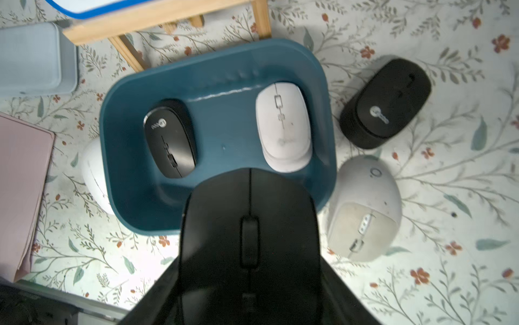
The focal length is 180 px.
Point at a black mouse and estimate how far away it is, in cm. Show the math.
Position in the image: (168, 125)
Opposite edges: (148, 144), (193, 134)
Apparent size = sqrt((193 - 148)^2 + (144 - 134)^2) = 46 px
Real size: about 6.0 cm
Distance = focal length * real size / apparent size = 180 * 6.0 / 46 = 23.5 cm
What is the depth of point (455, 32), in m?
0.199
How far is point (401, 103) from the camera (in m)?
0.185
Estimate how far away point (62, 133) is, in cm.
29.5
